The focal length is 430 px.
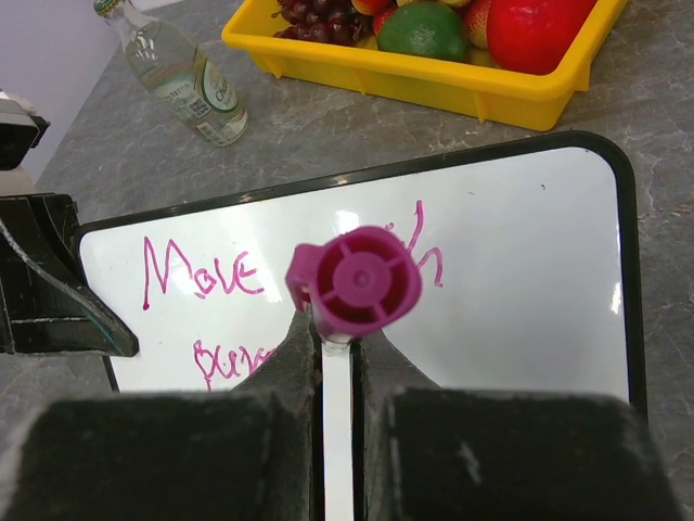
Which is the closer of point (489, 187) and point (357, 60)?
point (489, 187)

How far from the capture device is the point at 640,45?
316mm

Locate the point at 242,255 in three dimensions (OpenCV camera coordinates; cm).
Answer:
(-5.2, -0.3, 21.6)

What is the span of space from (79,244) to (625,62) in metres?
0.405

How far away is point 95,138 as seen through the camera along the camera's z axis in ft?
2.025

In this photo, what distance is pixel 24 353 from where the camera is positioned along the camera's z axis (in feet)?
0.865

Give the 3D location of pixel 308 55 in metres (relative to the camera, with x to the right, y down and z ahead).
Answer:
(-0.033, -0.188, 0.386)

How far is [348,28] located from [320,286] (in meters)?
0.427

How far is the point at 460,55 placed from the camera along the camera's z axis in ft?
1.080

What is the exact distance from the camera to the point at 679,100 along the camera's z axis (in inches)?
11.31

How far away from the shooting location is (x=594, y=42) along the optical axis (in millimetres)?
266

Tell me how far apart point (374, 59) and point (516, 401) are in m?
0.350

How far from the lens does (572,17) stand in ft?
0.931

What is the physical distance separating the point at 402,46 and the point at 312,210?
21.8 cm

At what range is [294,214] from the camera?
199mm

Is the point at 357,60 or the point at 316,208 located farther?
the point at 357,60

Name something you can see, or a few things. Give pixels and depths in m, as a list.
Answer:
- white marker [355,280]: 0.065 m
- yellow tray [412,88]: 0.358 m
- whiteboard [521,294]: 0.168 m

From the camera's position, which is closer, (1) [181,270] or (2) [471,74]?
(1) [181,270]
